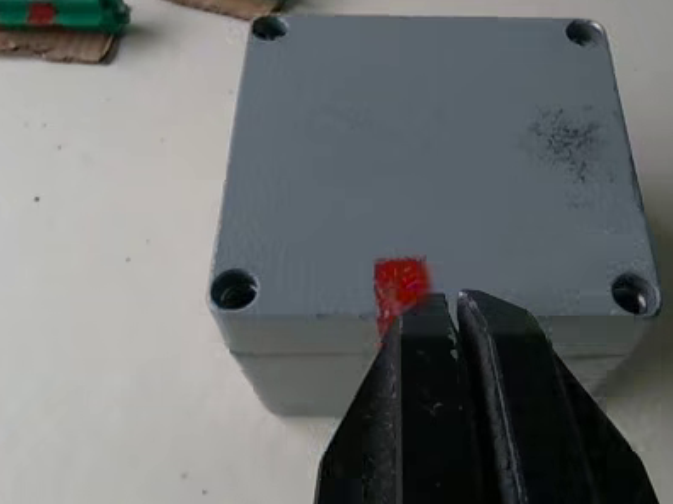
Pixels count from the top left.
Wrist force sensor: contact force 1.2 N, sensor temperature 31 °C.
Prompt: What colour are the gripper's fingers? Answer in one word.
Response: Black

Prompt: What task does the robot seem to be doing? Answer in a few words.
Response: Reaching for a box

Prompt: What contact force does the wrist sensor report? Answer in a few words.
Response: 1.2 N

Prompt: Tell me: the spot at pixel (56,184) or the lid at (430,153), which is nearer the camera?
Response: the lid at (430,153)

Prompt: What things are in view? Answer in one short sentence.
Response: A grey box with a red mark, a green object, pieces of cardboard and a black gripper are on or above a pale surface.

